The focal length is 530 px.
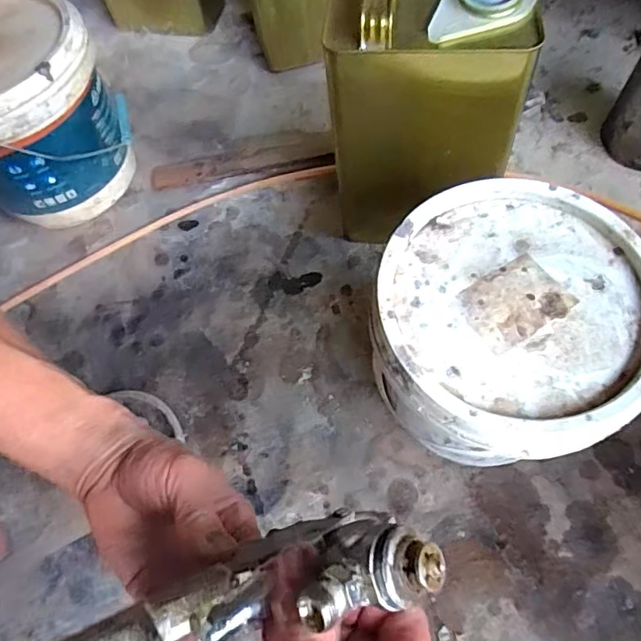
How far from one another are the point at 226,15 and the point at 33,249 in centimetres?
48.1

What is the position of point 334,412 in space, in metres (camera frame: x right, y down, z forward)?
(0.015, 0.090, 0.535)

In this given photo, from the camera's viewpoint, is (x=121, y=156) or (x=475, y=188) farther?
(x=121, y=156)

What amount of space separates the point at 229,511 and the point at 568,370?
0.774 ft

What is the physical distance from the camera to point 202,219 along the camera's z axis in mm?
648

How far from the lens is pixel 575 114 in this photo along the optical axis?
2.154 feet

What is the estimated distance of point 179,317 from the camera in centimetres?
59.8

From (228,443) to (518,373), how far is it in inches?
11.79

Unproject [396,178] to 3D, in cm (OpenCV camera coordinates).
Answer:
(7.6, -14.2, 51.6)

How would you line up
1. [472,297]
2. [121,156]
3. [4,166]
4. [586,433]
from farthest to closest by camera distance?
[121,156]
[4,166]
[472,297]
[586,433]

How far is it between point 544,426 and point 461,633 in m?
0.23

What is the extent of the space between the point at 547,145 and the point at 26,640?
0.74 metres

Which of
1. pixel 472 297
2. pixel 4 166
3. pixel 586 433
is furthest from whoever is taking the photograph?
pixel 4 166

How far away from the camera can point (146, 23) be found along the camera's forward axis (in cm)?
86.6

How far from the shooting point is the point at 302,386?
1.806ft

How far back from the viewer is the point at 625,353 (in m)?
0.35

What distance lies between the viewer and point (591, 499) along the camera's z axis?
48.3 centimetres

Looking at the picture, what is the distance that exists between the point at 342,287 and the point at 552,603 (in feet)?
1.14

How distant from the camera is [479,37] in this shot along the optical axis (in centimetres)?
38.0

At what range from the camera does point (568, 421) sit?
32.8 centimetres

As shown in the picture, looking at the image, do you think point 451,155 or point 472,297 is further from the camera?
point 451,155

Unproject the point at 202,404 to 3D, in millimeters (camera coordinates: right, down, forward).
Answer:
(-121, 85, 555)

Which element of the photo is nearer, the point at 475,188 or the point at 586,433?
the point at 586,433
